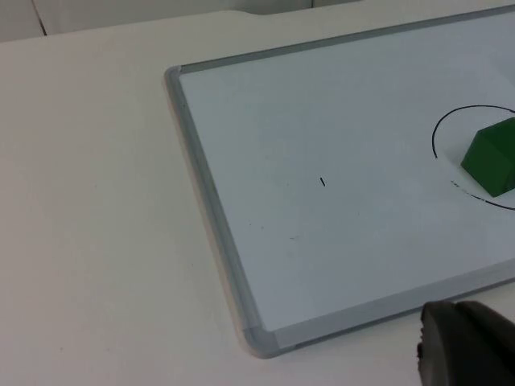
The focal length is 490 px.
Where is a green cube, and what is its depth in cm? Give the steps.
Location: (492, 157)
Edges: (488, 127), (488, 192)
Apparent size = 192 − 127 = 65 px
Physical size ≈ 6.5 cm
Distance from the camera = focal length × physical size / apparent size = 490 × 6.5 / 65 = 49.0 cm
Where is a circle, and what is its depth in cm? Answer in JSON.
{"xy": [438, 133], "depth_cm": 55.2}
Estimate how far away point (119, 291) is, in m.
0.427
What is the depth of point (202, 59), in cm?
64.9
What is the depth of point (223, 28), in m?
0.697
